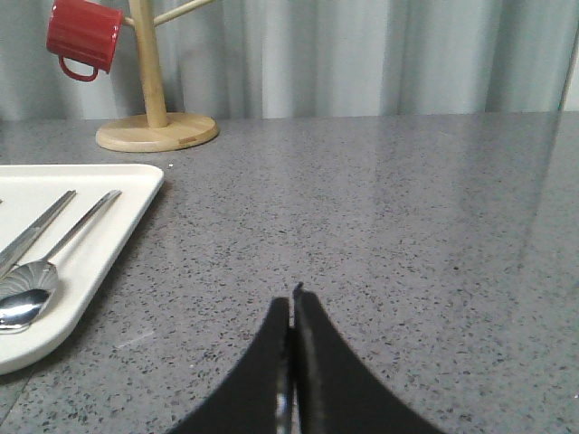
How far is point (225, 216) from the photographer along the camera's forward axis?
36.7cm

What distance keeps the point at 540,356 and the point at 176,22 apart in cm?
56.6

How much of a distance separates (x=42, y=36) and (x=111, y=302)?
1.671 ft

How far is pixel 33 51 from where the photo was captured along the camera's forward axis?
0.62 m

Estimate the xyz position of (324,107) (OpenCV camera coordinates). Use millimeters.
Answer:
(56, -148, 661)

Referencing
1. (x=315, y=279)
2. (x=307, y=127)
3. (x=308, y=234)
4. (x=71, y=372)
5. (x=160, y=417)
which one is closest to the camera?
(x=160, y=417)

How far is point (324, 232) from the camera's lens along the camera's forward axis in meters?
0.34

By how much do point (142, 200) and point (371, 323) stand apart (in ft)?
0.78

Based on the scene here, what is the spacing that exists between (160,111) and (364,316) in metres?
0.41

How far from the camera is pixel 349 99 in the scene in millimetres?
655

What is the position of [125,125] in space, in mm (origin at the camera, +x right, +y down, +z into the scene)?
(-209, -105, 579)

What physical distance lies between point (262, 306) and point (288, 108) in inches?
17.32

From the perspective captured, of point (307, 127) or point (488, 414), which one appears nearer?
point (488, 414)

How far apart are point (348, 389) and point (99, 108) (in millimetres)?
672

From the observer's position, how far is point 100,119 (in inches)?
25.60

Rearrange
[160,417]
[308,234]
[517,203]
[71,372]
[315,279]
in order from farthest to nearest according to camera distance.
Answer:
[517,203] > [308,234] > [315,279] > [71,372] > [160,417]

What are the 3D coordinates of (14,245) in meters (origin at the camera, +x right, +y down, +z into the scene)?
(-0.193, 0.028, 0.320)

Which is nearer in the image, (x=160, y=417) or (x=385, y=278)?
(x=160, y=417)

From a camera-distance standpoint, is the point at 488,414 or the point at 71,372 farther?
the point at 71,372

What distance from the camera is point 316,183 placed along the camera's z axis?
0.43 meters

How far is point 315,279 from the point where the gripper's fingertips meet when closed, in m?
0.17

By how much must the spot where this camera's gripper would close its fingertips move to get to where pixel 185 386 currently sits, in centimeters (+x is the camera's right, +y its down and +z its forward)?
(-4.9, 5.1, 9.1)

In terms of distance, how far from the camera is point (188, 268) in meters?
0.30

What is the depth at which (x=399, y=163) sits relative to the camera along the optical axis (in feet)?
1.55

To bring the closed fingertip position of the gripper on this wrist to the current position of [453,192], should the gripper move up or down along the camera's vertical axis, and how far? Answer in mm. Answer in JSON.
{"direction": "up", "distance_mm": 45}

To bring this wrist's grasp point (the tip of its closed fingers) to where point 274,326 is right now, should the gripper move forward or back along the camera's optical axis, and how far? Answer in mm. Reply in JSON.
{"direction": "back", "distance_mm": 22}

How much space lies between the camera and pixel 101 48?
49.7cm
